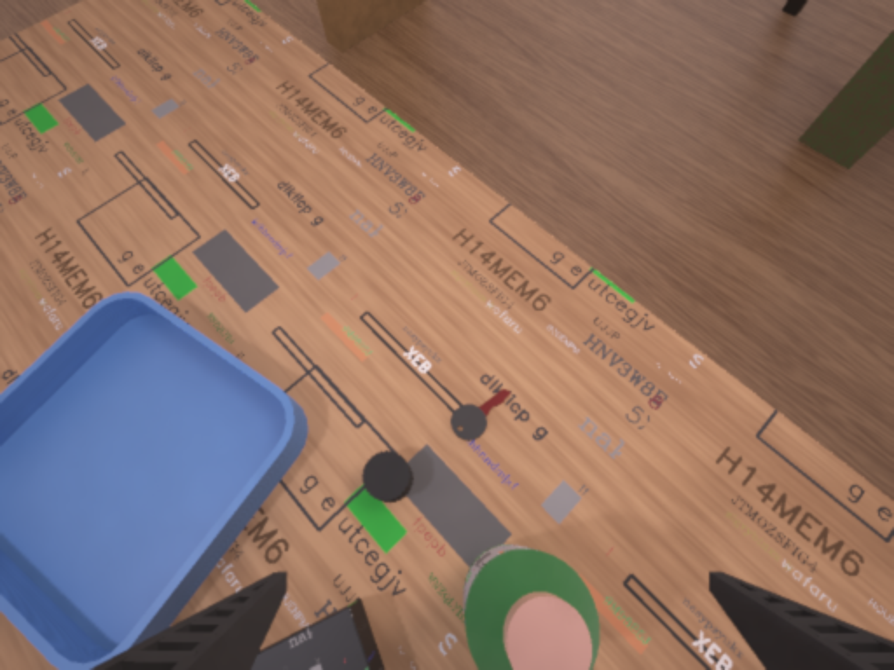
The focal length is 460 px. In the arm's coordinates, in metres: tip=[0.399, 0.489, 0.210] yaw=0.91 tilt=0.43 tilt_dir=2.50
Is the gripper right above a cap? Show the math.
Cap: at (388, 477)
Where the gripper would land: (472, 549)
Gap right in the picture: about -0.053 m
Gap up in the picture: about 0.042 m
Picture right, in the arm's axes = (cos(yaw), sin(yaw)) = (cos(0.91), sin(0.91)) = (0.614, 0.790)
Picture up, in the arm's axes = (-sin(yaw), cos(yaw)) = (-0.790, 0.614)
Move = gap right * picture right + gap up * picture up = -0.053 * (0.614, 0.790) + 0.042 * (-0.790, 0.614) = (-0.066, -0.016) m
Target = tip + move = (0.399, 0.489) + (-0.066, -0.016) = (0.333, 0.473) m
Distance to move = sqrt((-0.066)^2 + (-0.016)^2) = 0.068 m
Lined up (within 0.02 m)? 0.068 >= 0.02, so no
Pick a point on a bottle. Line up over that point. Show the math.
Bottle: at (533, 618)
Where the gripper would land: (472, 549)
Gap right in the picture: about 0.018 m
Gap up in the picture: about -0.019 m
Picture right, in the arm's axes = (cos(yaw), sin(yaw)) = (cos(0.91), sin(0.91)) = (0.614, 0.790)
Picture up, in the arm's axes = (-sin(yaw), cos(yaw)) = (-0.790, 0.614)
Move = gap right * picture right + gap up * picture up = 0.018 * (0.614, 0.790) + (-0.019) * (-0.790, 0.614) = (0.026, 0.003) m
Target = tip + move = (0.399, 0.489) + (0.026, 0.003) = (0.425, 0.492) m
Distance to move = sqrt(0.026^2 + 0.003^2) = 0.026 m
Lined up already (within 0.02 m)? 0.026 >= 0.02, so no
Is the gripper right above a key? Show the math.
Key: at (475, 417)
Where the gripper would land: (472, 549)
Gap right in the picture: about 0.005 m
Gap up in the picture: about 0.085 m
Picture right, in the arm's axes = (cos(yaw), sin(yaw)) = (cos(0.91), sin(0.91)) = (0.614, 0.790)
Picture up, in the arm's axes = (-sin(yaw), cos(yaw)) = (-0.790, 0.614)
Move = gap right * picture right + gap up * picture up = 0.005 * (0.614, 0.790) + 0.085 * (-0.790, 0.614) = (-0.064, 0.056) m
Target = tip + move = (0.399, 0.489) + (-0.064, 0.056) = (0.335, 0.545) m
Distance to move = sqrt((-0.064)^2 + 0.056^2) = 0.085 m
Lined up (within 0.02 m)? 0.085 >= 0.02, so no
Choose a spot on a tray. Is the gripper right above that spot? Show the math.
Tray: at (130, 477)
Where the gripper would land: (472, 549)
Gap right in the picture: about -0.235 m
Gap up in the picture: about 0.047 m
Picture right, in the arm's axes = (cos(yaw), sin(yaw)) = (cos(0.91), sin(0.91)) = (0.614, 0.790)
Picture up, in the arm's axes = (-sin(yaw), cos(yaw)) = (-0.790, 0.614)
Move = gap right * picture right + gap up * picture up = -0.235 * (0.614, 0.790) + 0.047 * (-0.790, 0.614) = (-0.181, -0.157) m
Target = tip + move = (0.399, 0.489) + (-0.181, -0.157) = (0.218, 0.332) m
Distance to move = sqrt((-0.181)^2 + (-0.157)^2) = 0.240 m
Lined up (within 0.02 m)? 0.240 >= 0.02, so no
